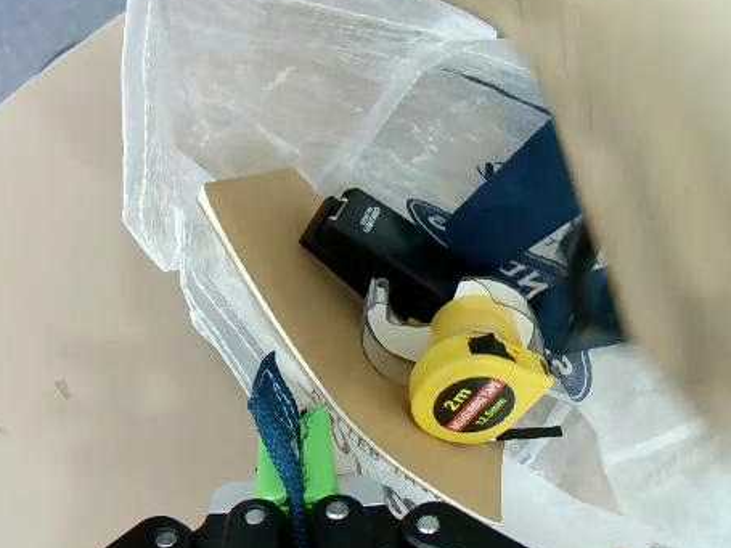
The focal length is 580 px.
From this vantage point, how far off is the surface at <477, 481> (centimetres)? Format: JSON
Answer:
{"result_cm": 25.2}
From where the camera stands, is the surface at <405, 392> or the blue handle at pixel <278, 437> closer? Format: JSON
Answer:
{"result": "blue handle at pixel <278, 437>"}
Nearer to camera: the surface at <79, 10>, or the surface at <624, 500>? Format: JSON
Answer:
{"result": "surface at <624, 500>"}
